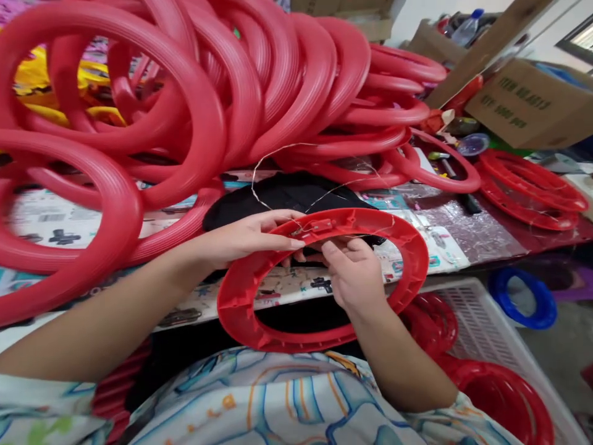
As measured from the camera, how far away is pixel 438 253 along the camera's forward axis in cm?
35.6

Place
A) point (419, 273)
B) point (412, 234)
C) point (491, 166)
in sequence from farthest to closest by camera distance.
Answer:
1. point (491, 166)
2. point (419, 273)
3. point (412, 234)

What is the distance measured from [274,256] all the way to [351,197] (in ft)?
0.714

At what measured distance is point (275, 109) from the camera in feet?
0.894

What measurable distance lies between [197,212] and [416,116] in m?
0.417

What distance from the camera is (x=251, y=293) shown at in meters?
0.229

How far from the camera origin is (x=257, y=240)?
0.184m

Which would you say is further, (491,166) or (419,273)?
(491,166)

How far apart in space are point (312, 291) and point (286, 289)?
37mm

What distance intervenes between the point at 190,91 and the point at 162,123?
2.83 inches

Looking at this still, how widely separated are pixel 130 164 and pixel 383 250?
451 mm

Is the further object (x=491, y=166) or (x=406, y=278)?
(x=491, y=166)

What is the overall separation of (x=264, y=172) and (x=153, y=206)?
0.195 meters

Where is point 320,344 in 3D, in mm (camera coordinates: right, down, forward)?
(36, 240, 294)

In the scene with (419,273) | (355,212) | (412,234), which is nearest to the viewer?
(355,212)

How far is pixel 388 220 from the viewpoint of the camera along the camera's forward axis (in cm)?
23.4

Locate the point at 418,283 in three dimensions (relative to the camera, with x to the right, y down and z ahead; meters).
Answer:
(0.192, 0.127, 0.306)

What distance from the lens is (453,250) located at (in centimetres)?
36.7

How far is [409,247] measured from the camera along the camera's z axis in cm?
27.0

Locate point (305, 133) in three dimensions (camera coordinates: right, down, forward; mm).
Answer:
(13, -162, 274)

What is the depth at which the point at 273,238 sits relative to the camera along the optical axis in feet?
0.625

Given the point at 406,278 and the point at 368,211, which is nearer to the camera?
the point at 368,211

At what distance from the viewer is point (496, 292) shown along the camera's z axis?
2.576ft
